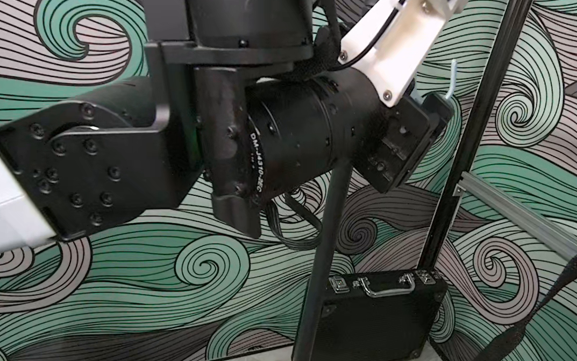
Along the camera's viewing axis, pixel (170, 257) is 0.66 metres out.
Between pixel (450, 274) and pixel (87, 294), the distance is 0.75 metres.
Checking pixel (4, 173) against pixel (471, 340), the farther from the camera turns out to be pixel (471, 340).
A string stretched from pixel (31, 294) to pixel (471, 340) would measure 0.85 metres.
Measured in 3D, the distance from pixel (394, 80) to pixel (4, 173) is 0.23 metres.
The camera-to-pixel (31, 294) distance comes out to 0.61 metres.
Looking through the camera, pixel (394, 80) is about 0.24 metres away.
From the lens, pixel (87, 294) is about 0.63 metres away.
